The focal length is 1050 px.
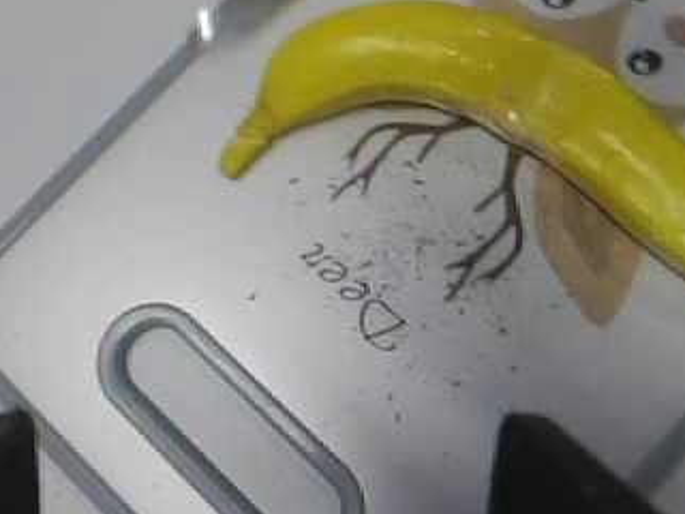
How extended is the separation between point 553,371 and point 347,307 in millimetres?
72

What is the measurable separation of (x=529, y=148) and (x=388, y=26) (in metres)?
0.063

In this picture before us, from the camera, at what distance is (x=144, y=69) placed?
391 millimetres

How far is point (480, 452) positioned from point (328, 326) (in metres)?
0.065

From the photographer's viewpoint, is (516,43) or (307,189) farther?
(307,189)

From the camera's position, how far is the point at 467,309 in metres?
0.367

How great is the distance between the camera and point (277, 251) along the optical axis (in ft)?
1.223

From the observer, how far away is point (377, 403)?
1.191 ft

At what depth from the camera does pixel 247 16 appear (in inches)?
15.35

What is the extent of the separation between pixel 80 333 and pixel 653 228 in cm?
19.7

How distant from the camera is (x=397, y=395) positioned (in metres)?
0.363

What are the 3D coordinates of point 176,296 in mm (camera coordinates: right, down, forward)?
(-59, 14, 372)

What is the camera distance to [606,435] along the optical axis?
359mm

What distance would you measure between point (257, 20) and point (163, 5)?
0.125ft

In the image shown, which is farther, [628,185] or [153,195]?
[153,195]

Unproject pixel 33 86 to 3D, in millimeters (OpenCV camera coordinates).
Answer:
(-118, -65, 392)

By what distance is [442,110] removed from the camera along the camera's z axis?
14.93 inches

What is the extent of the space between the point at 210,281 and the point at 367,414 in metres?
0.071

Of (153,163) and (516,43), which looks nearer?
(516,43)

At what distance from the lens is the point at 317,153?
0.379 metres

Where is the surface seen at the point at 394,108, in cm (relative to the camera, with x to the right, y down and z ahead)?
(1.9, -5.4, 38.0)
